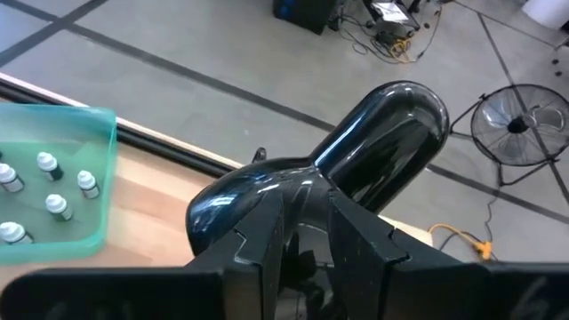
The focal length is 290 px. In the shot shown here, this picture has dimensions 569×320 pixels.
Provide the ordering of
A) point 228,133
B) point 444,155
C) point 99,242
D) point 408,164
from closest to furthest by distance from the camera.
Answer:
point 408,164 < point 99,242 < point 228,133 < point 444,155

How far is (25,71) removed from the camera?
4.799ft

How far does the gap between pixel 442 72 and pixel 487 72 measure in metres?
0.722

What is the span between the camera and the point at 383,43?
108.81 inches

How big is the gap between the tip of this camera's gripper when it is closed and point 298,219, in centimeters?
5.3

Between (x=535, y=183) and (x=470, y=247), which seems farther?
(x=535, y=183)

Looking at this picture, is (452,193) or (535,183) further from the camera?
(535,183)

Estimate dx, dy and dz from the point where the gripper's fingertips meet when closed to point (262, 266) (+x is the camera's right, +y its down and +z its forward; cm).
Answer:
(-1.5, 0.3, -5.2)

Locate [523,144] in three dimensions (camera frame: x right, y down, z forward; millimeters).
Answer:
(1584, -90, 1889)

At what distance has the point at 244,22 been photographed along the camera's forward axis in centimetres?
228.7

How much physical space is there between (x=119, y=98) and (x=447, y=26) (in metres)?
3.714

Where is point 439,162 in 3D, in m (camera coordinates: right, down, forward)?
(1.089, 0.028, 2.006)

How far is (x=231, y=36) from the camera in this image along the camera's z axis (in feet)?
7.025

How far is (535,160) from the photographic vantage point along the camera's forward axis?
1855mm

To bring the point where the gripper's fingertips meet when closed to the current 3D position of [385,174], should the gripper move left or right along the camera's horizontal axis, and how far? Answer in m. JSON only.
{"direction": "right", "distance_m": 0.048}

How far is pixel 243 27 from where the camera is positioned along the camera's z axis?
225.1 centimetres

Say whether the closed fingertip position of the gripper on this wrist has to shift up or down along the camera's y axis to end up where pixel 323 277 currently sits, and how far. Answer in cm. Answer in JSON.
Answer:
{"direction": "down", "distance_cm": 5.1}

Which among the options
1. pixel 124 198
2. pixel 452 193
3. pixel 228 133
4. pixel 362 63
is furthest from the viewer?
pixel 362 63

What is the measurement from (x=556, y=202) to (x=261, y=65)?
93.44 inches

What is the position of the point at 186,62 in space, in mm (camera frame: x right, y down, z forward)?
(-617, -608, 1837)

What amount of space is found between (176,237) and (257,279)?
369 millimetres

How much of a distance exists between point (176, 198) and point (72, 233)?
0.127 meters

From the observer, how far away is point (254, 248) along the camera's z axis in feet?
0.212

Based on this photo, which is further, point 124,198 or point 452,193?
point 452,193

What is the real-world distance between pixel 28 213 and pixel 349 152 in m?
0.399

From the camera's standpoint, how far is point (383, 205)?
17.5 cm

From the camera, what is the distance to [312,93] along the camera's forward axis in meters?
2.033
